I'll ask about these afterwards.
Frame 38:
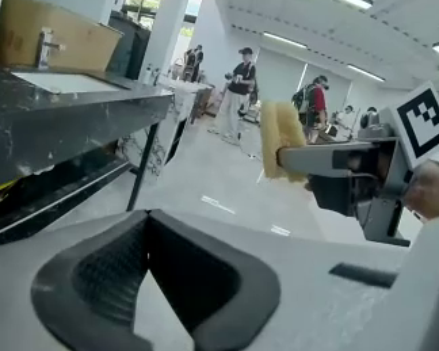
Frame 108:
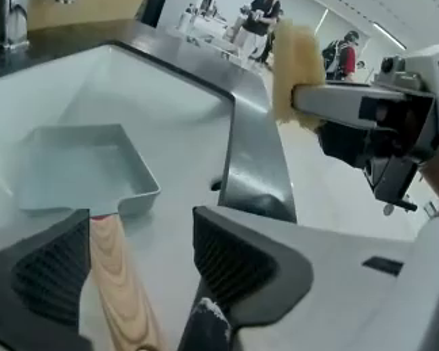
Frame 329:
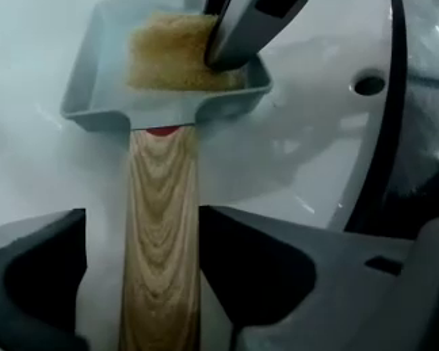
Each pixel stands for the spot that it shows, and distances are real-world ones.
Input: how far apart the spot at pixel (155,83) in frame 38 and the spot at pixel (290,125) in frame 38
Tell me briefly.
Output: Around 5.6 ft, point to point.
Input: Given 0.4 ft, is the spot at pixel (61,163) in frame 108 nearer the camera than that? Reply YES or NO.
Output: NO
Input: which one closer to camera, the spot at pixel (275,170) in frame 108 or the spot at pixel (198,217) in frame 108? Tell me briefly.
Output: The spot at pixel (198,217) in frame 108 is closer.
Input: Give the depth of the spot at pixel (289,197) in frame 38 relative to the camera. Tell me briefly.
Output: Close to 9.5 ft.
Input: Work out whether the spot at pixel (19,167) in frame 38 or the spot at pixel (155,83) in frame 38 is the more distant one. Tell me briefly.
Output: It's the spot at pixel (155,83) in frame 38.
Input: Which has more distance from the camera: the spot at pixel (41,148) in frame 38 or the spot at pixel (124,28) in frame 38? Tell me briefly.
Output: The spot at pixel (124,28) in frame 38 is more distant.
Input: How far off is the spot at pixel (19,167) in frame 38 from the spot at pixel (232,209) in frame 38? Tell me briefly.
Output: Straight line: 6.1 ft.
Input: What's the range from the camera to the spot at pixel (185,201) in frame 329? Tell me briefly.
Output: Depth: 0.3 ft.
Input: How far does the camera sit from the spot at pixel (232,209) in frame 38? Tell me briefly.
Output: 6.8 ft or so.
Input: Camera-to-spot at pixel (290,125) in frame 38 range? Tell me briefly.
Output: 0.8 ft, roughly.
